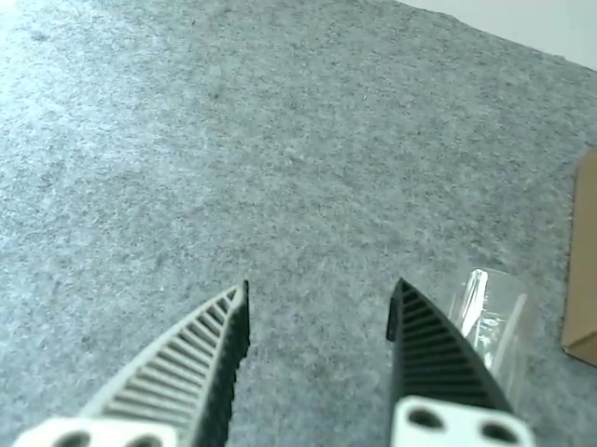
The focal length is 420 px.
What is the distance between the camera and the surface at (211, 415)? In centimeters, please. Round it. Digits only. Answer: 9
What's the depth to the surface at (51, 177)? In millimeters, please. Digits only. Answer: 233
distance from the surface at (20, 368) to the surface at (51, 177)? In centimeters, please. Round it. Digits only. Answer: 10
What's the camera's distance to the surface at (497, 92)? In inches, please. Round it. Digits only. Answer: 12
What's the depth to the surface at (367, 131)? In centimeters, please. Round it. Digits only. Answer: 27
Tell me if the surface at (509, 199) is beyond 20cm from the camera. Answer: yes
